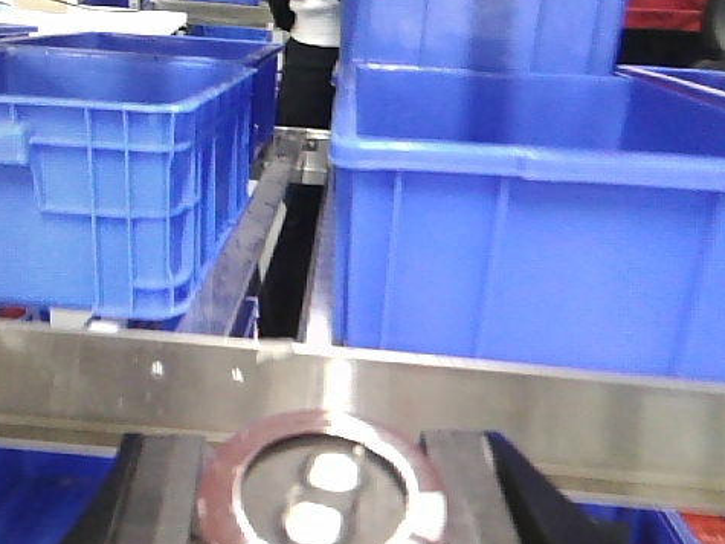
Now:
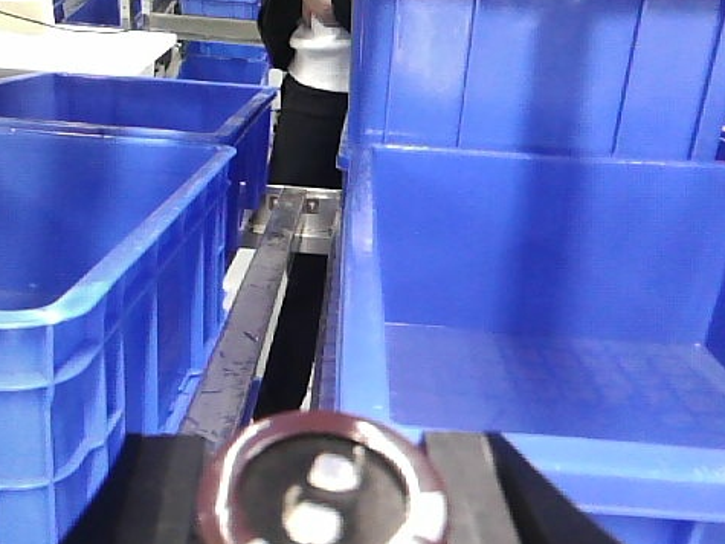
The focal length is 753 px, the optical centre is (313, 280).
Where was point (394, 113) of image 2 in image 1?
[373, 45]
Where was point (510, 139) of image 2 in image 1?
[458, 64]
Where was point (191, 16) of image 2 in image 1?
[196, 1]
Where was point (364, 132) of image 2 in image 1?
[351, 59]
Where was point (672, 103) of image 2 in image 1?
[574, 33]
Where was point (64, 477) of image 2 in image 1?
[176, 213]
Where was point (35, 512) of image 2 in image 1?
[160, 236]
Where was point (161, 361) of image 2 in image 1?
[215, 189]
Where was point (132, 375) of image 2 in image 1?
[203, 181]
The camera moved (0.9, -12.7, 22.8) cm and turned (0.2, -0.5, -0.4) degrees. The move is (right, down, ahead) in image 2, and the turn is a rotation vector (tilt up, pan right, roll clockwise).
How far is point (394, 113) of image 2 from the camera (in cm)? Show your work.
Match in image 1: (373, 45)
Lens distortion: small
Corrected for the turn = (373, 45) rotated by (-0.2, 0.5, 0.4) degrees = (381, 48)
Parallax in y = 48 − 113 = -65 px
Pixels from centre = 48 − 280 = -232 px
Depth = (focal length × move down − pixels from centre × move ahead) / parallax = (753 × (-12.7) − (-232) × 22.8) / (-65) = (-9563.1 − (-5289.6)) / (-65) = -4273.5 / (-65) = 65.7 cm
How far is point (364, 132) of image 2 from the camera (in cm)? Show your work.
Match in image 1: (351, 59)
Lens distortion: small
Corrected for the turn = (351, 59) rotated by (-0.2, 0.5, 0.4) degrees = (359, 62)
Parallax in y = 62 − 132 = -70 px
Pixels from centre = 62 − 280 = -218 px
Depth = (focal length × move down − pixels from centre × move ahead) / parallax = (753 × (-12.7) − (-218) × 22.8) / (-70) = (-9563.1 − (-4970.4)) / (-70) = -4592.7 / (-70) = 65.6 cm
